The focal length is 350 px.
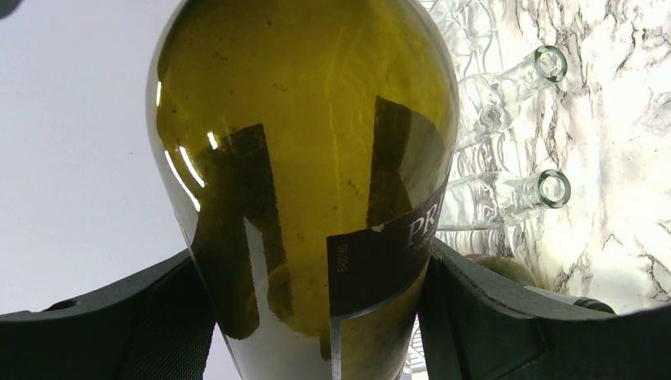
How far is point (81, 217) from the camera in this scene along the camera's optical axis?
0.64 metres

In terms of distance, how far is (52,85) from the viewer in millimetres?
616

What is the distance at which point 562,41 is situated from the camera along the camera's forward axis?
0.28 meters

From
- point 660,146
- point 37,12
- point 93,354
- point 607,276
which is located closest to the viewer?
point 93,354

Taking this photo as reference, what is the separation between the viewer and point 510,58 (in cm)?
34.7

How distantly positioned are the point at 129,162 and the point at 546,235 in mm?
669

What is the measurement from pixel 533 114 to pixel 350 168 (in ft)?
1.07

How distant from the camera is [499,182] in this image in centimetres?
38.2

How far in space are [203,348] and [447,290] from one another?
0.257 feet

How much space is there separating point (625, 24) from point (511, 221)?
19.9cm

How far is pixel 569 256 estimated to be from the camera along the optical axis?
300 millimetres

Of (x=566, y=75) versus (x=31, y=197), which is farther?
(x=31, y=197)

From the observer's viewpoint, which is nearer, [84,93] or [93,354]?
[93,354]

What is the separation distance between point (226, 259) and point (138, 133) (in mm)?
675

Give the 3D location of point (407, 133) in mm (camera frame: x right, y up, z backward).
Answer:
(13, 10, -66)

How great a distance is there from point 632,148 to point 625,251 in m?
0.07

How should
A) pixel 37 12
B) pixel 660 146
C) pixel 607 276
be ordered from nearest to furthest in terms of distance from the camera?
pixel 660 146 → pixel 607 276 → pixel 37 12

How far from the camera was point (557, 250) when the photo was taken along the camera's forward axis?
0.31 meters

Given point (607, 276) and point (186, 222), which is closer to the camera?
point (186, 222)

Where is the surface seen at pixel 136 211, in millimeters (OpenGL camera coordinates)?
(-374, -40, -658)

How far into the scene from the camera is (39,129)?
2.030 ft

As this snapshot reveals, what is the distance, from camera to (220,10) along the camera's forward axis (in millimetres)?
61

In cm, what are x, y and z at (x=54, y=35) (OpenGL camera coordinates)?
(-49.1, 26.9, -61.3)
